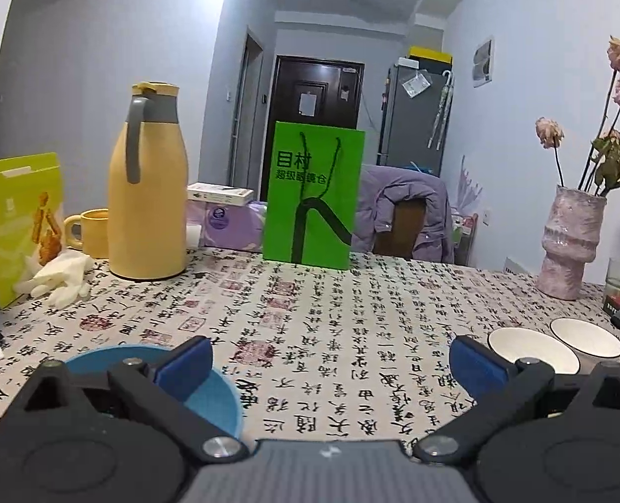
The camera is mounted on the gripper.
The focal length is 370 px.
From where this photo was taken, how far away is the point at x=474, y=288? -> 27.8 inches
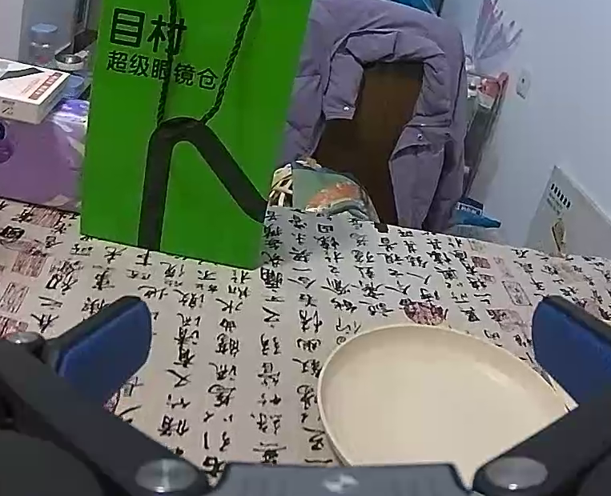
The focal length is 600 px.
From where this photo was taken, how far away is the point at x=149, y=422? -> 15.1 inches
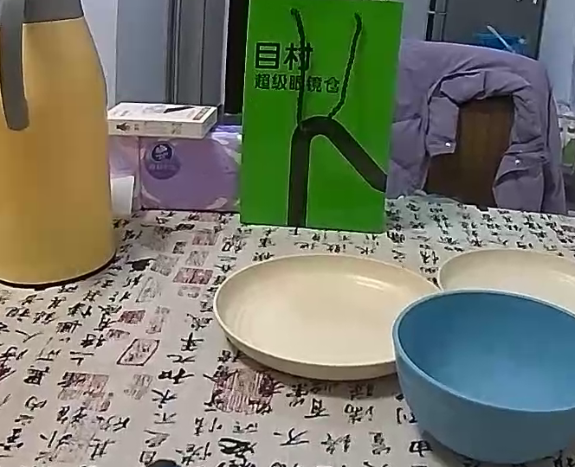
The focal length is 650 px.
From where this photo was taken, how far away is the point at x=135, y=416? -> 17.0 inches
